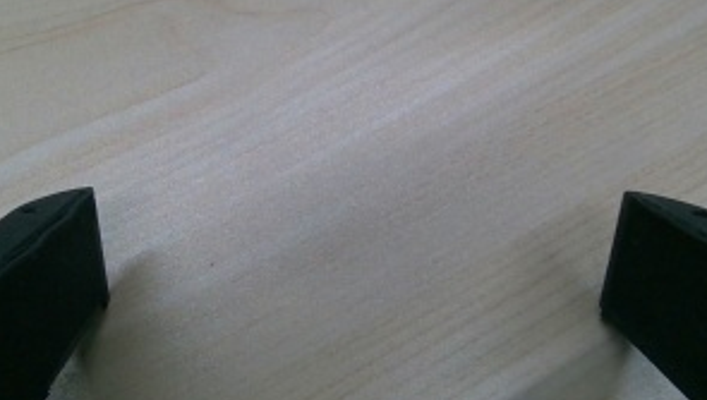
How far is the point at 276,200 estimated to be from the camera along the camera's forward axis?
10.7 cm

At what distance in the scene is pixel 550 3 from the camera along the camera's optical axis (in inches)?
5.31

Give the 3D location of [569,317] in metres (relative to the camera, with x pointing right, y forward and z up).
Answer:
(0.040, 0.102, -0.022)

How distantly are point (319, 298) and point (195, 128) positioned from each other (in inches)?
1.84

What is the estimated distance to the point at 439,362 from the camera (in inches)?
3.81

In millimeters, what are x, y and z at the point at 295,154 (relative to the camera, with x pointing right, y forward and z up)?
(-13, 112, 10)

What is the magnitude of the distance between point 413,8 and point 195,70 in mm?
57

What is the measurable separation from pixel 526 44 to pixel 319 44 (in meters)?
0.050

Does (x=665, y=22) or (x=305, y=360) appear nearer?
(x=305, y=360)

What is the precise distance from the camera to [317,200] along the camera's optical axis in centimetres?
10.8

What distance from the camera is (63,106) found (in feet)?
0.367

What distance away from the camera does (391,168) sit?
112 mm

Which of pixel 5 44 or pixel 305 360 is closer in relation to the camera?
pixel 305 360

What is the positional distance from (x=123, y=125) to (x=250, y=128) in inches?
1.12

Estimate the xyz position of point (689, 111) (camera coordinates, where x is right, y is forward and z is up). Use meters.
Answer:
(0.076, 0.124, 0.020)

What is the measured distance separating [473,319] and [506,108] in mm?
49

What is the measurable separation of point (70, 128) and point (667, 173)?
0.130 m

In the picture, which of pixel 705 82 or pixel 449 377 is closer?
pixel 449 377

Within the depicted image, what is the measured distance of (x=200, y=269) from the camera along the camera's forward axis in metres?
0.100

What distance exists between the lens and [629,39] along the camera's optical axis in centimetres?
13.2

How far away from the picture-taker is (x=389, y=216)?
0.107 metres
